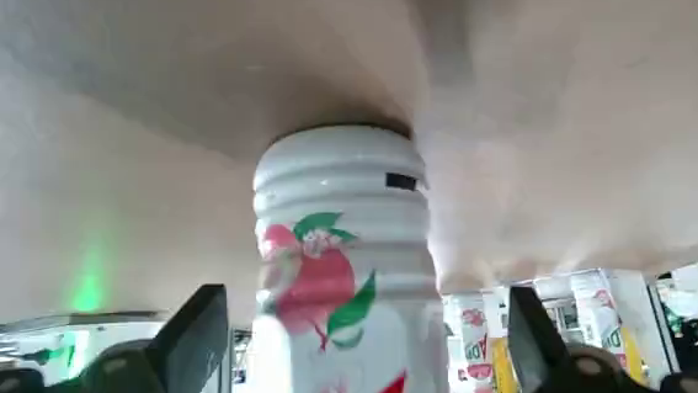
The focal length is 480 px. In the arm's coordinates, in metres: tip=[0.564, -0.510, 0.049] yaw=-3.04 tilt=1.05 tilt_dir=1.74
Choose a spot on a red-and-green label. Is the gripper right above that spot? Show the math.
Red-and-green label: at (330, 267)
Spot straight below the gripper: (356, 139)
Offset right in the image ≈ -0.010 m
Offset up in the image ≈ 0.017 m (measured in the arm's xy plane; from this camera angle, the point appears below the landing spot)
Image right, in the arm's axes = (cos(yaw), sin(yaw)) = (cos(-3.04), sin(-3.04)) = (-0.995, -0.101)
Image up, in the arm's axes = (-sin(yaw), cos(yaw)) = (0.101, -0.995)
Move = offset right * image right + offset up * image up = -0.010 * (-0.995, -0.101) + 0.017 * (0.101, -0.995) = (0.012, -0.016) m
New position = tip + move = (0.564, -0.510) + (0.012, -0.016) = (0.576, -0.526) m
Distance to move = sqrt(0.012^2 + (-0.016)^2) = 0.02000 m
Lined up (within 0.02 m)? 0.02000 >= 0.02, so no
